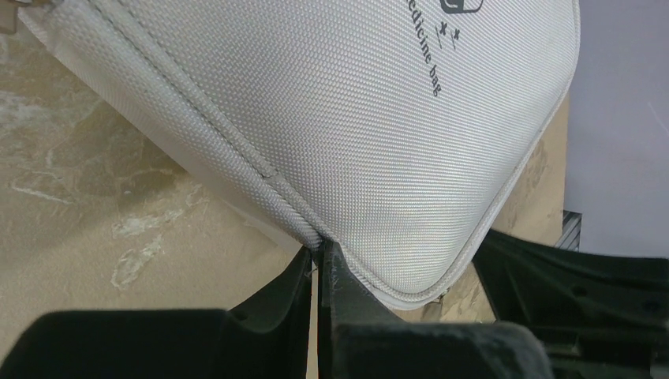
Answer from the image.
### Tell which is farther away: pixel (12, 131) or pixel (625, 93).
Pixel (625, 93)

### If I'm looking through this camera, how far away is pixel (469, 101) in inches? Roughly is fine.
7 inches

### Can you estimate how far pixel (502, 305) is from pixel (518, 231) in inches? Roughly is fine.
11 inches

